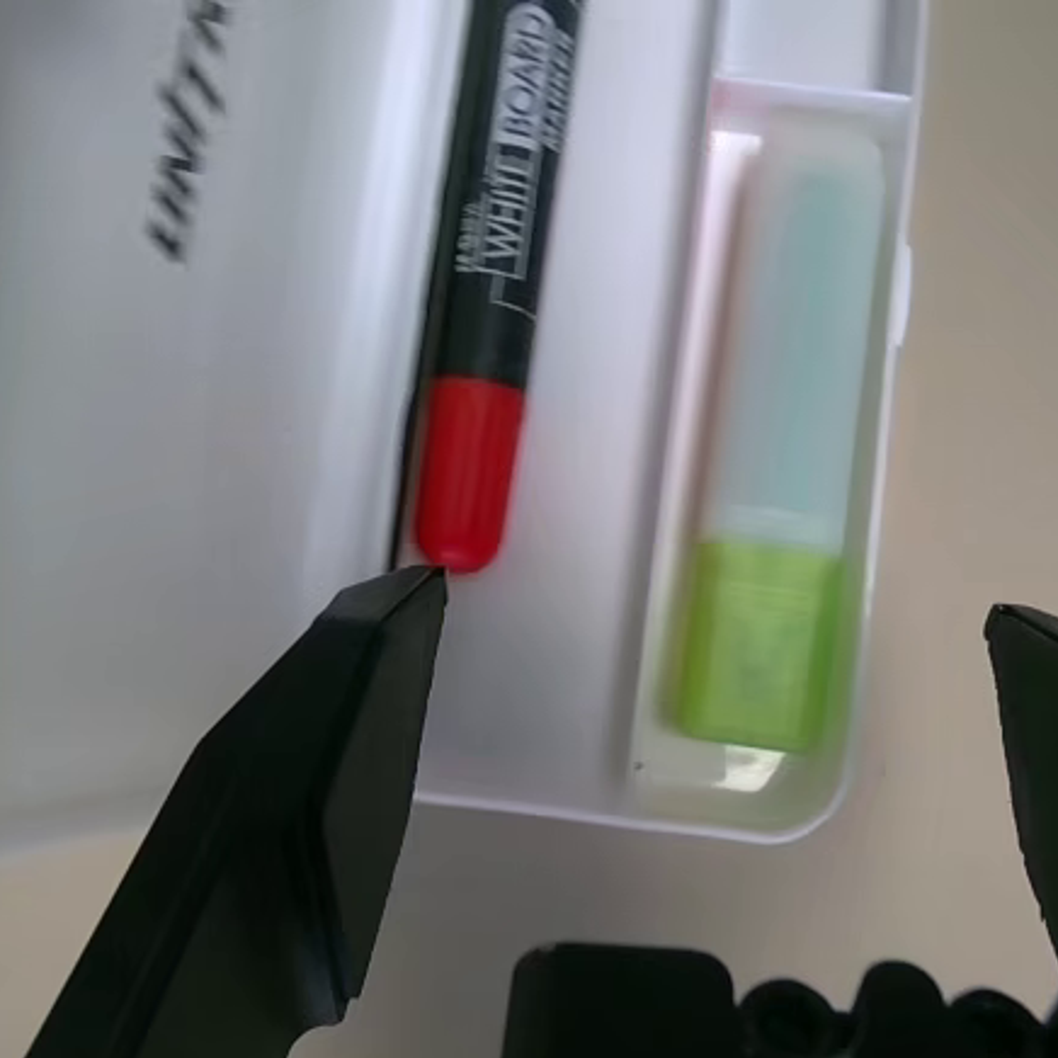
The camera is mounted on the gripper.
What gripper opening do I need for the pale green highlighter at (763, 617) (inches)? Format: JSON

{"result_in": 1.0}

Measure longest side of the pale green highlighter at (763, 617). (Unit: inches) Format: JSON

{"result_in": 4.7}

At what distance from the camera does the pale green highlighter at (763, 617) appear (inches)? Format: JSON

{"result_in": 6.4}

